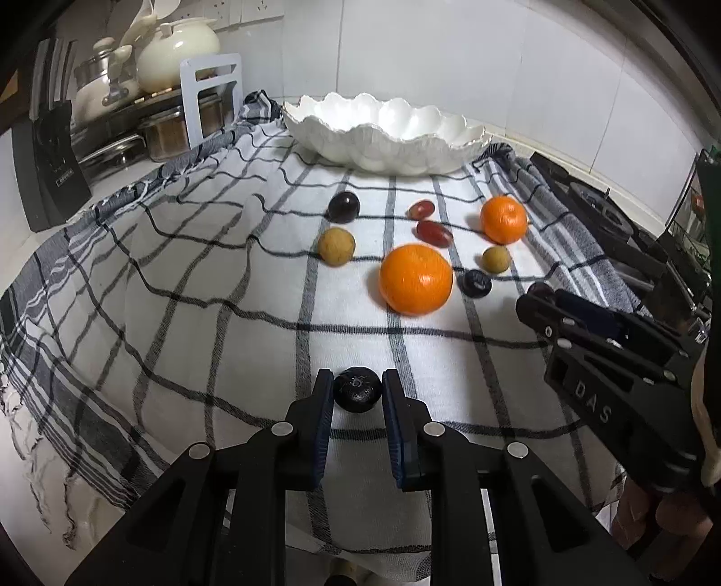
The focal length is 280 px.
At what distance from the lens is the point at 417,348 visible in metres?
0.155

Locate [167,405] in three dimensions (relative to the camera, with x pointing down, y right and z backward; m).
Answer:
(0.053, -0.101, -0.115)

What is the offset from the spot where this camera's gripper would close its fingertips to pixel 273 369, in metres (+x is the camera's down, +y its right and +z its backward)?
(-0.001, -0.044, -0.008)

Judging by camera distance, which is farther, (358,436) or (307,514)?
(358,436)

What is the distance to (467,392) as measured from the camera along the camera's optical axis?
5.47 inches

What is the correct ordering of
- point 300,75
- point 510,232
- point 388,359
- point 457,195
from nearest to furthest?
point 388,359, point 510,232, point 457,195, point 300,75

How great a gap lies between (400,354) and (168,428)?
0.437 feet

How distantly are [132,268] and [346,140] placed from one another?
22.8 centimetres

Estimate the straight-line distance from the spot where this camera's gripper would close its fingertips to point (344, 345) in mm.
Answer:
27

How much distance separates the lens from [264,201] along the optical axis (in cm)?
23.0

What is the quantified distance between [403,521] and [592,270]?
269mm

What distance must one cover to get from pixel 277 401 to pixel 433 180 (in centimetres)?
30.3

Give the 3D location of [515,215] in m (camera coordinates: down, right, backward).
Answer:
(-0.081, 0.142, -0.211)

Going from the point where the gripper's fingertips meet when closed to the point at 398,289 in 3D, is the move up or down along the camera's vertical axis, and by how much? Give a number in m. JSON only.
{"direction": "up", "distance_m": 0.044}

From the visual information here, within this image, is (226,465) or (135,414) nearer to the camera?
(226,465)

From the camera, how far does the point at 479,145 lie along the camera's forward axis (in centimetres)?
25.0

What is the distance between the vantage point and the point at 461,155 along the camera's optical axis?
256mm

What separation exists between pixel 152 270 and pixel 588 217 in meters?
0.420

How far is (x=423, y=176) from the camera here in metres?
0.312

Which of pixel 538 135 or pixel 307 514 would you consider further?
pixel 538 135

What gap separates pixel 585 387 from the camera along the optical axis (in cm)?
6.8

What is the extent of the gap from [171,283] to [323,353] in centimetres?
12.9

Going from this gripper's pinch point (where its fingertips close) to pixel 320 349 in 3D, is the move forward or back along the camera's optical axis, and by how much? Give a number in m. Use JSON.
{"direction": "forward", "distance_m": 0.020}

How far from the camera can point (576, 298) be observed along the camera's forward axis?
13.8 centimetres

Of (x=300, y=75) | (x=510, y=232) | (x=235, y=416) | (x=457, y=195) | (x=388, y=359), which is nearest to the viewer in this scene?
(x=235, y=416)

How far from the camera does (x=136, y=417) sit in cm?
10.3

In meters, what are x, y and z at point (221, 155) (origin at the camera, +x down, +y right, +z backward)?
(-0.217, -0.196, -0.321)
